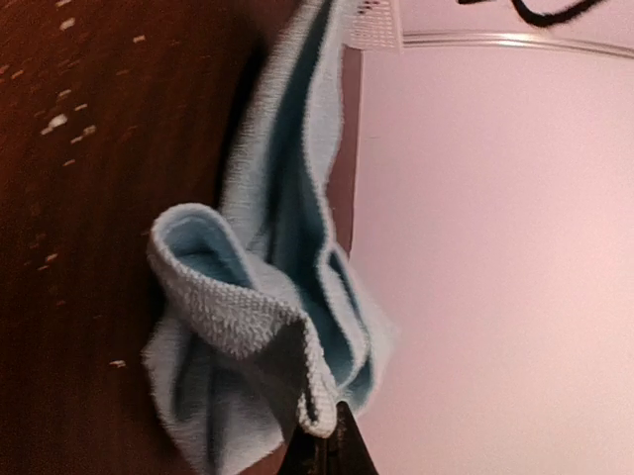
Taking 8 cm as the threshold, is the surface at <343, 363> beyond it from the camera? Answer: yep
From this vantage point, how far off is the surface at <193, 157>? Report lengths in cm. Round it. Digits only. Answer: 16
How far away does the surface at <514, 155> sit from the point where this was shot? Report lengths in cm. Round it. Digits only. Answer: 59
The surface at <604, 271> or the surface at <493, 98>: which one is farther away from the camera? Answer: surface at <493, 98>
